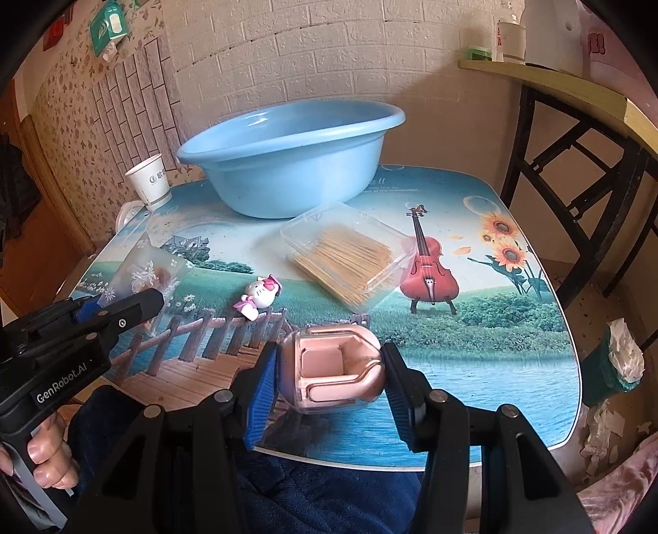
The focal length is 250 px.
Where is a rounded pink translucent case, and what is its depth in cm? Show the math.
Position in the image: (330, 368)
Edge pixels: (278, 374), (382, 361)
Size in the image = √((382 - 278)² + (374 - 361)²) = 105 px
Physical size ≈ 4.5 cm
Depth = focal length × physical size / size in the image = 250 × 4.5 / 105 = 10.7 cm
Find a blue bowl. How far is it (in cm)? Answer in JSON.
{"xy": [277, 162], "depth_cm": 17.6}
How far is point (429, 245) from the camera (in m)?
0.207
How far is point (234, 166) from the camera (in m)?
0.178
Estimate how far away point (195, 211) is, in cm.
30.0
